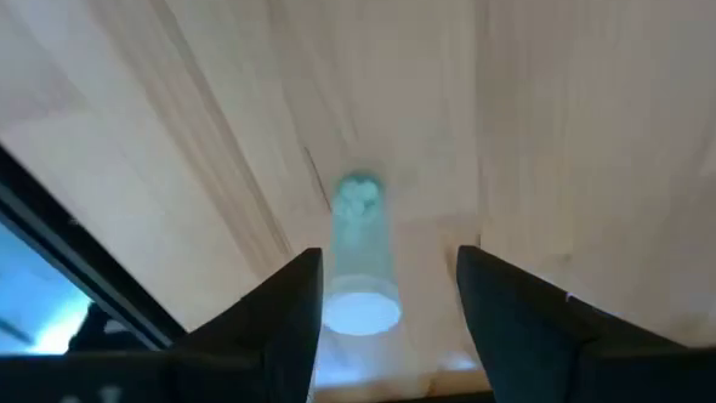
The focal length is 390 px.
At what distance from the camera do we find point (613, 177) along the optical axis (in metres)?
0.17

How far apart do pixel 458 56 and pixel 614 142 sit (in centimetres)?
7.8

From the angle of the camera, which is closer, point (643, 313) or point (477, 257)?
point (477, 257)

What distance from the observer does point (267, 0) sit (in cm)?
12.2

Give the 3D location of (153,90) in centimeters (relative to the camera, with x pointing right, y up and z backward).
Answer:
(-7.4, 4.0, -14.2)

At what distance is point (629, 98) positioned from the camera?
0.14 metres

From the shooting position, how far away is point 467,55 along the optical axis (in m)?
0.13

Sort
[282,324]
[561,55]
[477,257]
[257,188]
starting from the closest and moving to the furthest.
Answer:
[282,324]
[477,257]
[561,55]
[257,188]

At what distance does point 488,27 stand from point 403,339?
0.20 meters

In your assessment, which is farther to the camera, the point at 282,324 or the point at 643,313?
the point at 643,313

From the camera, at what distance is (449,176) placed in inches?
6.68

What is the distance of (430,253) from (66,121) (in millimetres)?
169

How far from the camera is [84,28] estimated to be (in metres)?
0.13

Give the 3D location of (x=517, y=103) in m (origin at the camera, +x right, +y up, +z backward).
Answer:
(0.059, 0.036, -0.146)

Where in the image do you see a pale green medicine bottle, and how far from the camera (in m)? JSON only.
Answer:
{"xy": [359, 255], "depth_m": 0.137}

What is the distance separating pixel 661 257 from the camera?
0.21m

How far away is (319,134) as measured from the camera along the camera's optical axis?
15.5 centimetres

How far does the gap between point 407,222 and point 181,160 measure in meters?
0.10
